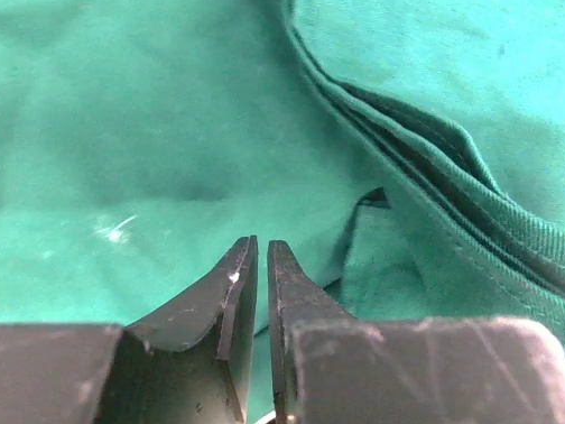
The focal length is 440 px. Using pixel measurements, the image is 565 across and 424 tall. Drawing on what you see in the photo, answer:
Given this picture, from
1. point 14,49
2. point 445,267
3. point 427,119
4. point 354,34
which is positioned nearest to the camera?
point 14,49

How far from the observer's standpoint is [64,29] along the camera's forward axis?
0.389ft

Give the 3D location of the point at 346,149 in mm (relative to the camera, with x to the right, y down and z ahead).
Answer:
(26, -25, 174)

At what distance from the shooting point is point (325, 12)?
0.141 m

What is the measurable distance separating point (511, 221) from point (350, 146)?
0.249ft

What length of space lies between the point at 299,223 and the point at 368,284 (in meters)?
0.046

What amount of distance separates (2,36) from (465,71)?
0.160 metres

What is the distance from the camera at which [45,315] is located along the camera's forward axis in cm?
16.8

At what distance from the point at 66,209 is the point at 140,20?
6.8 cm

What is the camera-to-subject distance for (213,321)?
0.088m

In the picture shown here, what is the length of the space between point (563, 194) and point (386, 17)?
0.428 ft

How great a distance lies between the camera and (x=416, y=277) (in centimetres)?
20.3

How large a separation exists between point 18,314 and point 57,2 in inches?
4.47

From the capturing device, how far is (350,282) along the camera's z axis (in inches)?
7.95

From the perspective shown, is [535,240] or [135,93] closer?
[135,93]

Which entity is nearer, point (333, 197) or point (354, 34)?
point (354, 34)

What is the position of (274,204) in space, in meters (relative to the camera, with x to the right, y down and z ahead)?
(-0.003, -0.003, 0.176)

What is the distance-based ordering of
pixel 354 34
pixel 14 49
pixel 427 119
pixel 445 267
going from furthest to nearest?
pixel 445 267 > pixel 427 119 > pixel 354 34 > pixel 14 49

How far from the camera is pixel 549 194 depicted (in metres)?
0.208

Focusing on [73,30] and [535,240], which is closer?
[73,30]

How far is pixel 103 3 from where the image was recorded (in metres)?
0.118

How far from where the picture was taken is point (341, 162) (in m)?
0.176

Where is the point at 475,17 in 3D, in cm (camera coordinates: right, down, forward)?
(7.2, -7.3, 16.1)
